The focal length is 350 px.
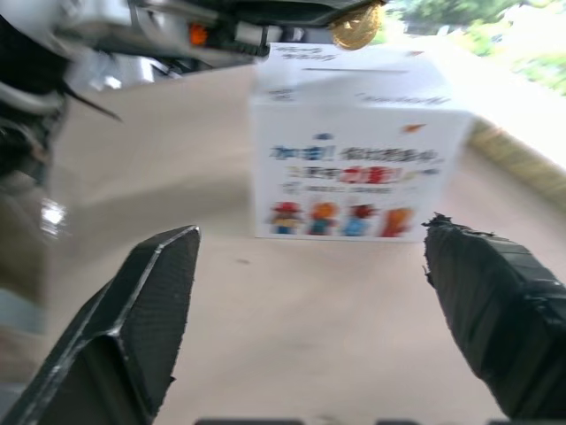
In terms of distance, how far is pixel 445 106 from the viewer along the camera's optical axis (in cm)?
26.7

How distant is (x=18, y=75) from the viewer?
25.3cm

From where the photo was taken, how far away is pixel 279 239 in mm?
343

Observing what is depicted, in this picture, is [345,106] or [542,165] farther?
[542,165]

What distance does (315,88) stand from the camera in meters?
0.28

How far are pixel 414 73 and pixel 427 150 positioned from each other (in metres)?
0.07

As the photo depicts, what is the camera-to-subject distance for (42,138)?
297mm

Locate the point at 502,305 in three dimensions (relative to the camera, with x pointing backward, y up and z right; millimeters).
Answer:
(-69, -19, 44)

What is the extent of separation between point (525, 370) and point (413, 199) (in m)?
0.27

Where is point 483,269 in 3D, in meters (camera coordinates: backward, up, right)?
(-0.076, -0.013, 0.045)

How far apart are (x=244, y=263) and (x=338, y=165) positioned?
0.12m

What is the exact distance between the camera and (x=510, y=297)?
2.63 inches

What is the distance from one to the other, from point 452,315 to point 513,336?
0.02 meters

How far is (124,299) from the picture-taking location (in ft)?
0.21

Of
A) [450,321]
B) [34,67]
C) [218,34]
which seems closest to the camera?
[450,321]

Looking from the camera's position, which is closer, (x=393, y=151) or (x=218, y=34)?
(x=218, y=34)

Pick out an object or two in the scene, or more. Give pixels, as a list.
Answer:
- gold coin [357, 27]

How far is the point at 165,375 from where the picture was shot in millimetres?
76
